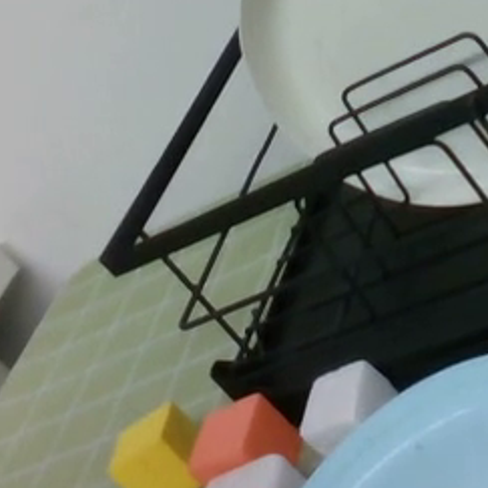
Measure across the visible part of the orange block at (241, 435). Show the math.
Actual span ≈ 4.8 cm
Edges: (193, 447), (293, 424)
Span in pixels = √((293 - 193)² + (447 - 424)²) = 103 px
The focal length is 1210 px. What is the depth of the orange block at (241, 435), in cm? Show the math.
Distance from the camera = focal length · actual span / span in pixels = 1210 · 4.8 / 103 = 56.4 cm
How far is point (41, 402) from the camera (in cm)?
79.0
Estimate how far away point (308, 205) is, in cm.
74.0
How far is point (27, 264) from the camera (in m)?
1.05
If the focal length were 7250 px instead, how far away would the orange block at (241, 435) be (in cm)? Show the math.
Distance from the camera = focal length · actual span / span in pixels = 7250 · 4.8 / 103 = 337.9 cm
